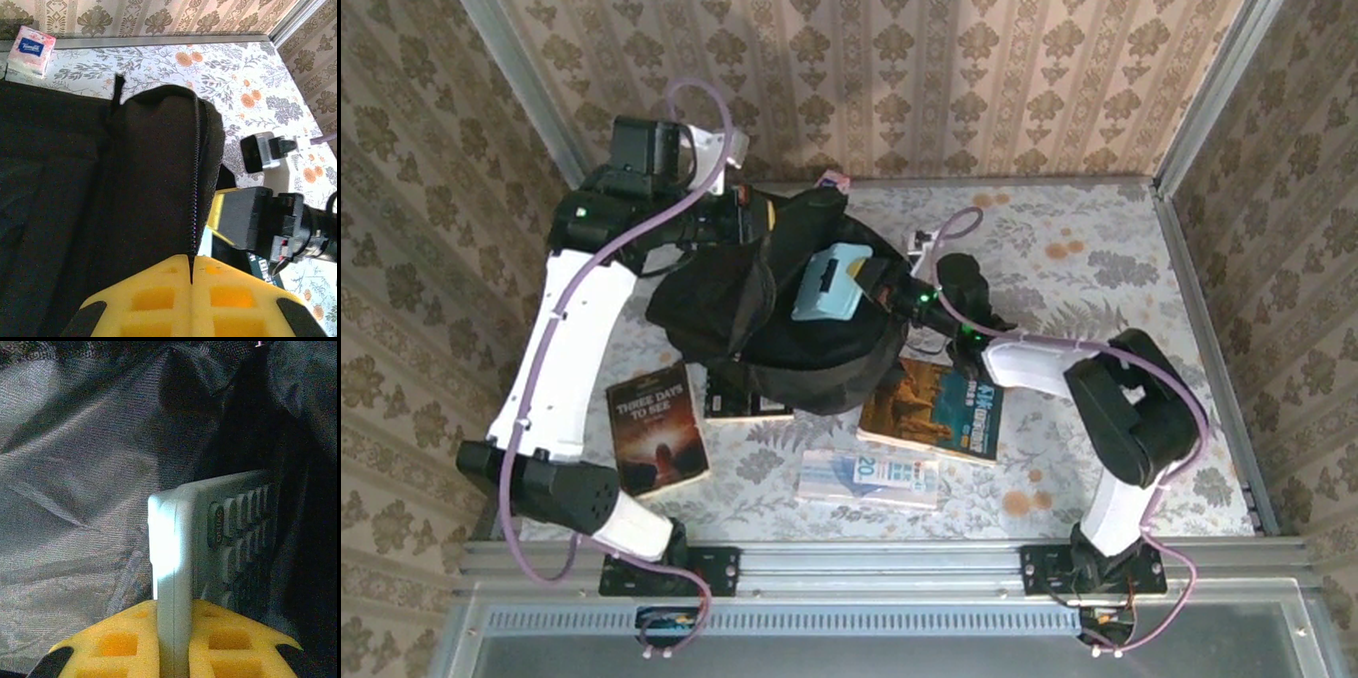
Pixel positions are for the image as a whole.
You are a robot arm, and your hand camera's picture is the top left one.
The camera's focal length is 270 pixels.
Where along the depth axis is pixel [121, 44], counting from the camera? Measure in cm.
Its depth is about 57 cm.

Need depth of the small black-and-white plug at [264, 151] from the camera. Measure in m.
It's roughly 0.28 m from the lens.

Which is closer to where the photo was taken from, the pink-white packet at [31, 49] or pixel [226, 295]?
Closer: pixel [226, 295]

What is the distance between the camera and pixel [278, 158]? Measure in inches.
About 11 in from the camera.

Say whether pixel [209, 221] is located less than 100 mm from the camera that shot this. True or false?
false

